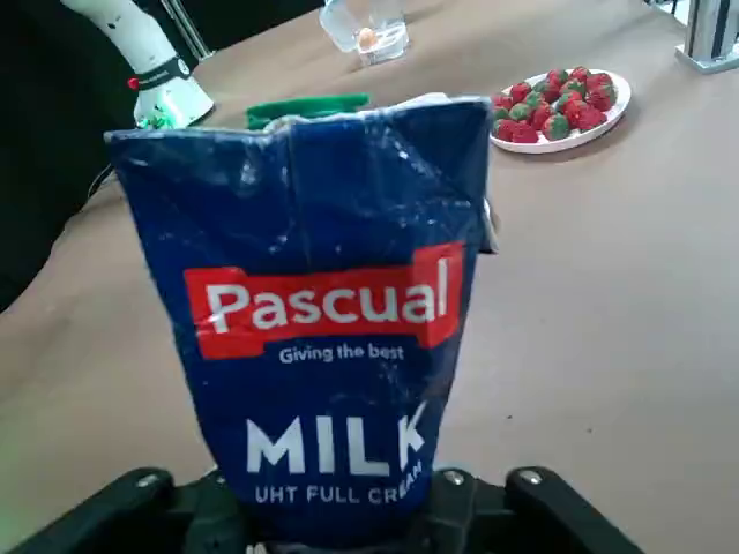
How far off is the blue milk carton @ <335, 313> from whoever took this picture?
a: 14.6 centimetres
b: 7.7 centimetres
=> b
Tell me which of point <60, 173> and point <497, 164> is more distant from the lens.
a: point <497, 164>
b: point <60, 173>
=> b
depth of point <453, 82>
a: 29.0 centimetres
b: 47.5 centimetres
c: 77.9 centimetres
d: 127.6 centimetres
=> c
